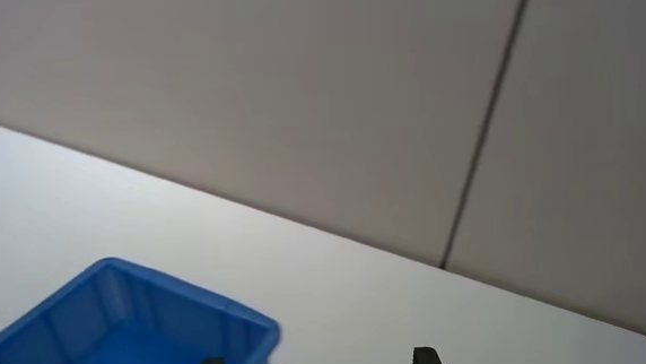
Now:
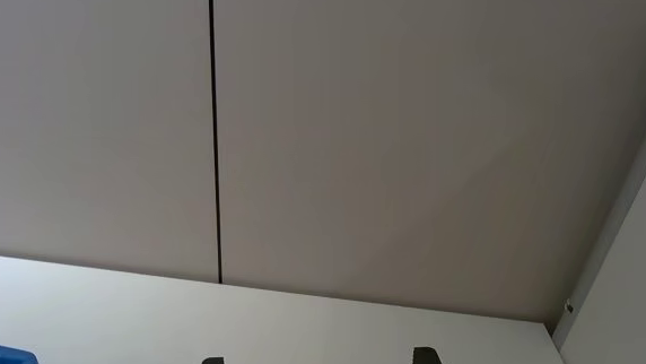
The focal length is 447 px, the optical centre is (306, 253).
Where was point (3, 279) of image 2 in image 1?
[227, 224]
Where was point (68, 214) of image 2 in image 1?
[296, 167]
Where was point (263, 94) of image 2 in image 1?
[579, 52]
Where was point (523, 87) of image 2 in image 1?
out of view
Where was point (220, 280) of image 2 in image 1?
[443, 266]
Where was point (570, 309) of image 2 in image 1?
out of view
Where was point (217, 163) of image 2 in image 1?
[484, 133]
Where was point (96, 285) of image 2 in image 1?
[313, 247]
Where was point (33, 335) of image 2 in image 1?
[255, 289]
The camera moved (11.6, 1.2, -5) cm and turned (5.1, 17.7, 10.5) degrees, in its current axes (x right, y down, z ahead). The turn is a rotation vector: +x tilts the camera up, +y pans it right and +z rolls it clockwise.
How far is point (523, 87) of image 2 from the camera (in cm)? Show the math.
In image 1: out of view, so can't triangulate
Depth by eye ≈ 43.1 cm
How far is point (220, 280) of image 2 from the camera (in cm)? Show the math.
In image 1: (443, 266)
Lens distortion: small
With the camera's turn undone = (443, 266) rotated by (-5.1, -17.7, -10.5) degrees = (305, 293)
Shift in x = 305 - 220 = 85 px
Pixels from centre = 305 - 306 = -1 px
Depth = (focal length · move right - pixels from centre · move ahead) / shift = (447 · 11.6 - (-1) · (-5)) / 85 = (5185.2 - 5) / 85 = 5180.2 / 85 = 60.9 cm
